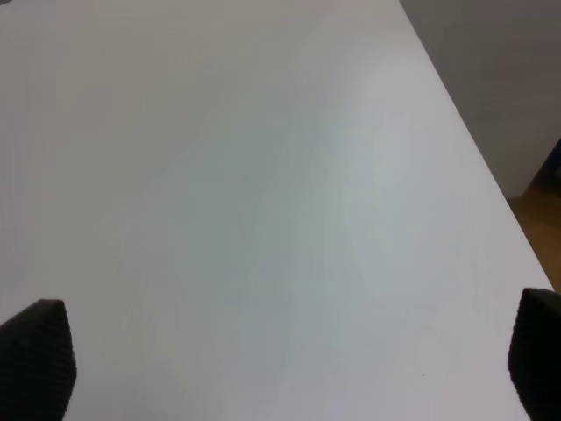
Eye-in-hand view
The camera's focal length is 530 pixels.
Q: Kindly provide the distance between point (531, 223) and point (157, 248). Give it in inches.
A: ~44.7 inches
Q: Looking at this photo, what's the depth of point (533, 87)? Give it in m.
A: ~0.910 meters
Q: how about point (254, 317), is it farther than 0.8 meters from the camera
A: no
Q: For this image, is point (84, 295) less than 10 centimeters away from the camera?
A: no
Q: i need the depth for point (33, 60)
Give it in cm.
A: ~47.3 centimeters
